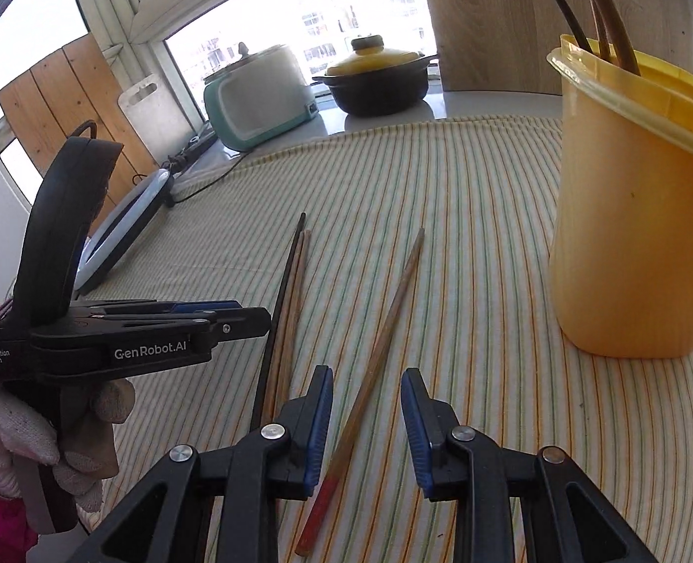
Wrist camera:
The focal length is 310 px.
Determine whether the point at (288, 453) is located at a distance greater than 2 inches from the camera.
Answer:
yes
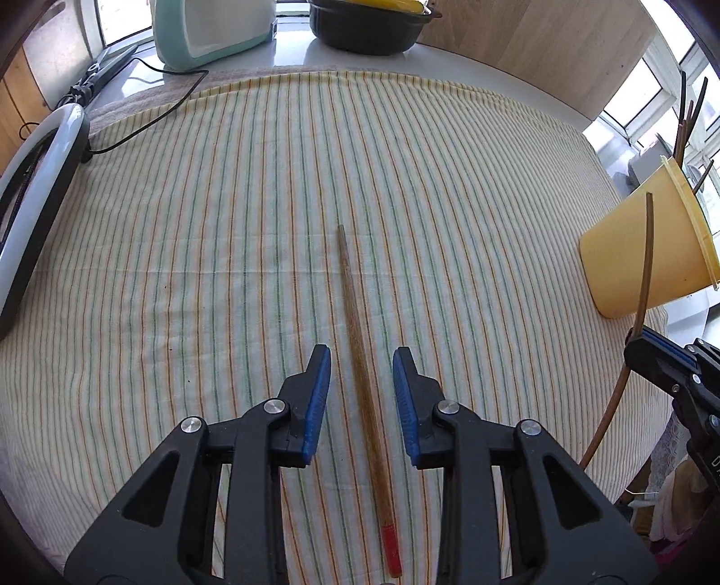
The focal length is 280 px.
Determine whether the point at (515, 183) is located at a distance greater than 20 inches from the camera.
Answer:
no
